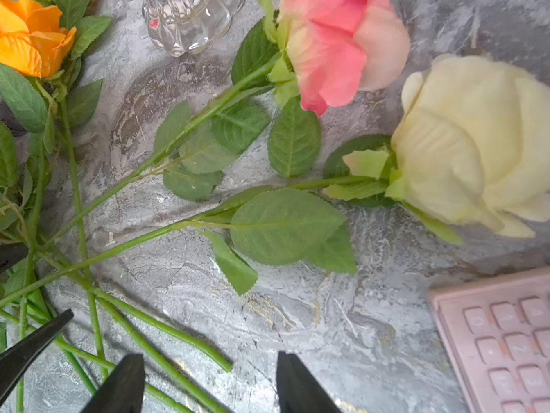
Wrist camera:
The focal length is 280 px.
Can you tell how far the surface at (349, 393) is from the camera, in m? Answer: I'd estimate 0.178 m.
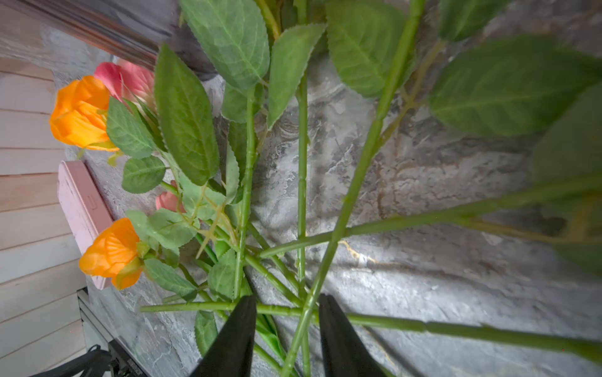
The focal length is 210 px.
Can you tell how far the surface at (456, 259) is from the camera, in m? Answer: I'd estimate 0.101 m.
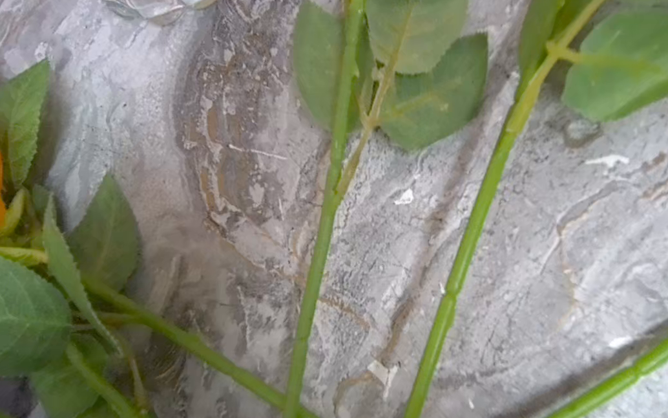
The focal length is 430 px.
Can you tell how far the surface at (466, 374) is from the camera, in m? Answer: I'd estimate 0.135 m.
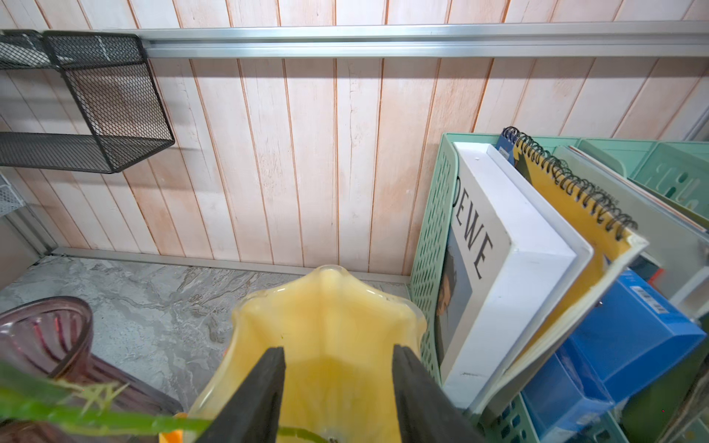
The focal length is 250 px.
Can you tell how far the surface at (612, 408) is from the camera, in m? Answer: I'd estimate 0.188 m.
